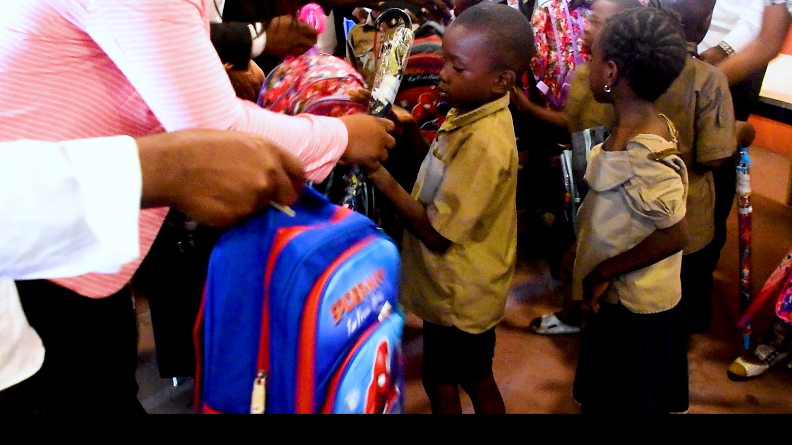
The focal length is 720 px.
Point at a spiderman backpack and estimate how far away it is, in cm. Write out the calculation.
Location: (301, 315)
Endpoints: (250, 412), (354, 213)
Span in pixels = sqrt((354 - 250)^2 + (412 - 213)^2) = 225 px
Actual span: about 27.6 cm
Depth = focal length * actual span / span in pixels = 720 * 27.6 / 225 = 88.3 cm
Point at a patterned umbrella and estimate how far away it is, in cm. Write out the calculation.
Location: (744, 237)
Endpoints: (744, 147), (746, 348)
Span in pixels = sqrt((746 - 744)^2 + (348 - 147)^2) = 201 px
Actual span: about 55.6 cm
Depth = focal length * actual span / span in pixels = 720 * 55.6 / 201 = 199.2 cm
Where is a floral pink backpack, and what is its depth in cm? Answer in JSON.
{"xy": [557, 47], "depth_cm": 212.7}
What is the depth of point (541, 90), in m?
2.139
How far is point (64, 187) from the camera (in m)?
0.694
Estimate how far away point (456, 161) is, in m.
1.427
